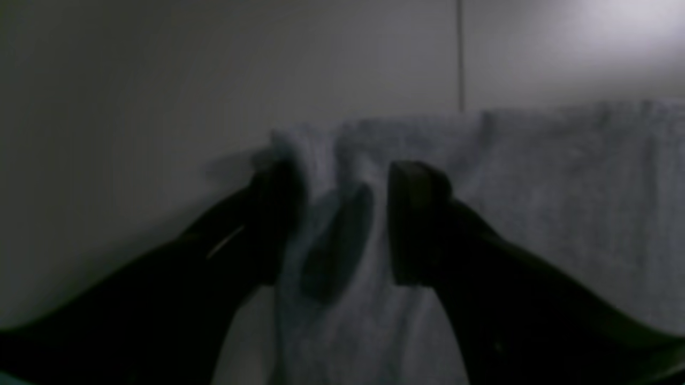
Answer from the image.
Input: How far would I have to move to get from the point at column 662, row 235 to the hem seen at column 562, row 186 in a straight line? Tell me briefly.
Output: About 2.8 inches apart.
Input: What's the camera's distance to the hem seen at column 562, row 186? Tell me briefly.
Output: Roughly 6.3 inches.
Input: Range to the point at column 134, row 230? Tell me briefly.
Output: 4.8 inches or so.
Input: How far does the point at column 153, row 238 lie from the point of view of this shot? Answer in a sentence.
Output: It's about 4.9 inches away.
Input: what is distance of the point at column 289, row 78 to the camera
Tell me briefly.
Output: Depth: 5.3 inches.
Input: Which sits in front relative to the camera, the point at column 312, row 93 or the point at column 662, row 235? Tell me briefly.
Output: Should be the point at column 312, row 93.
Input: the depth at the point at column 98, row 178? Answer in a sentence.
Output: The camera is 4.6 inches from the point at column 98, row 178.
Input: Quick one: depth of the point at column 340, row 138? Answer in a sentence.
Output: The point at column 340, row 138 sits about 5.3 inches away.
